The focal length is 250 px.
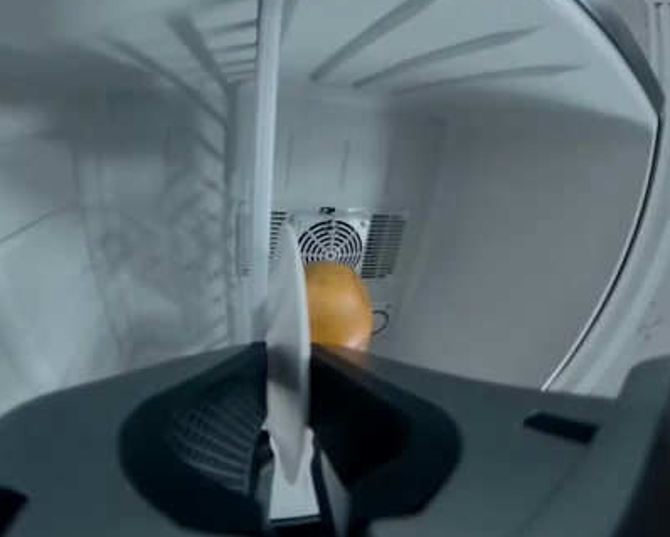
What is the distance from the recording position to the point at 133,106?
0.156 meters

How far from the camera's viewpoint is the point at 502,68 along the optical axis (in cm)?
9.7

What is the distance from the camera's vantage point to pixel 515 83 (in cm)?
11.3

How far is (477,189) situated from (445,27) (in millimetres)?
206

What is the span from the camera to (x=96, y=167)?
0.536 feet

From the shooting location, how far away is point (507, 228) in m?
0.222

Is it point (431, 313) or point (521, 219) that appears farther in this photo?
point (431, 313)

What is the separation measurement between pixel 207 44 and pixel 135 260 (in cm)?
24.2

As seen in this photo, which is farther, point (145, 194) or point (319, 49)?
point (145, 194)

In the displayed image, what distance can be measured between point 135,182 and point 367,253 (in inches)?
10.81

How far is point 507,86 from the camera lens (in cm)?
12.2

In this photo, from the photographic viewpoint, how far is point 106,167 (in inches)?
6.76

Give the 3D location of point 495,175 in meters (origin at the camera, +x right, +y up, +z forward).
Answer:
(0.161, 0.084, 0.223)

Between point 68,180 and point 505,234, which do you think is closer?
point 68,180

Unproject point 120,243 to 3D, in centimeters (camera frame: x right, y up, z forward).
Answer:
(-22.9, 1.9, 21.5)

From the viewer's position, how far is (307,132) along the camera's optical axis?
0.730 ft

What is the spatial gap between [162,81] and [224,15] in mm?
153

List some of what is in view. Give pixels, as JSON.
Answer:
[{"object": "plate", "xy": [285, 344]}, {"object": "food", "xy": [339, 305]}]
